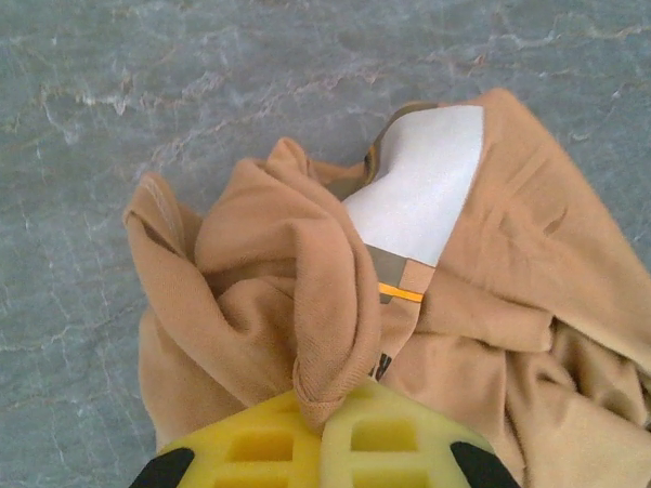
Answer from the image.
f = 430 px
> Please identify which of the spot at (365,346) and the spot at (491,33) is nearest the camera.
the spot at (365,346)
> distance from the spot at (518,117) to the spot at (491,33)? No need to be exact.
approx. 4 inches
> What distance is the spot at (1,395) from the camera at? No need to be exact.
approx. 7 inches
> The spot at (524,435) and the spot at (44,71): which is further from the camera?
the spot at (44,71)
> i need the depth for the spot at (470,256)
No need to be exact.
approx. 6 inches
> In this image, is the spot at (518,117) over 4.6 inches away from the camera? Answer yes or no.
yes
> Distance from the spot at (365,346) to the spot at (1,395)? No need to be exact.
approx. 7 inches
